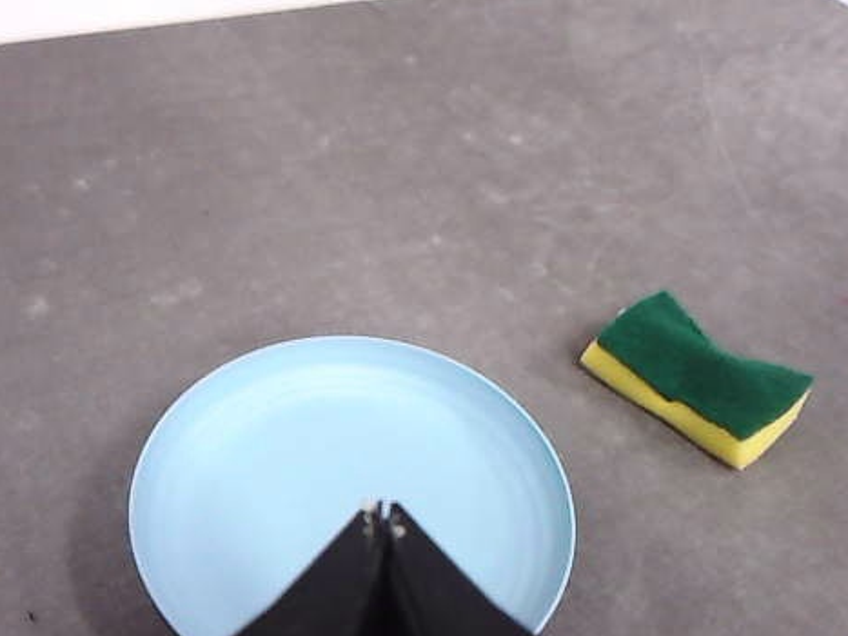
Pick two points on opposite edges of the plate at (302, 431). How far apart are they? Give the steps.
Physical size ≈ 20.2 cm
Opposite edges: (129, 505), (564, 474)
Size in the image = √((564 - 129)² + (505 - 474)²) = 436 px
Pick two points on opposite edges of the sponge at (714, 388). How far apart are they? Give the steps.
Physical size ≈ 10.5 cm
Opposite edges: (609, 326), (784, 429)
Size in the image = √((784 - 609)² + (429 - 326)²) = 203 px
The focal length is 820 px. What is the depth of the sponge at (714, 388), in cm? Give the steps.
Distance = focal length × physical size / size in the image = 820 × 10.5 / 203 = 42.4 cm
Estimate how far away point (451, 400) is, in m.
0.438
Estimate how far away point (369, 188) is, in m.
0.598
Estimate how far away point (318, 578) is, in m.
0.102
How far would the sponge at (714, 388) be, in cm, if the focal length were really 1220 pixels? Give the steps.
Distance = focal length × physical size / size in the image = 1220 × 10.5 / 203 = 63.1 cm
